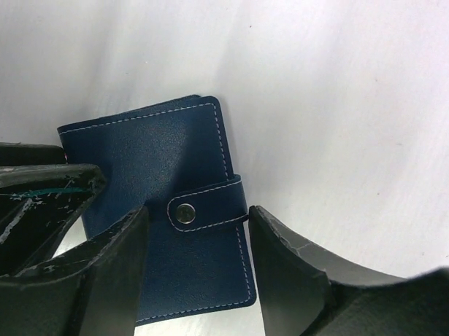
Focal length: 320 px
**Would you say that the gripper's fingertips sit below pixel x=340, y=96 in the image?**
Yes.

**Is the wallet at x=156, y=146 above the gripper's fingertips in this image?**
Yes.

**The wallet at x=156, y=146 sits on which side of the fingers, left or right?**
Left.

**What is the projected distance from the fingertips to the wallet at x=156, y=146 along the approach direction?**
0.026m in the pointing direction.

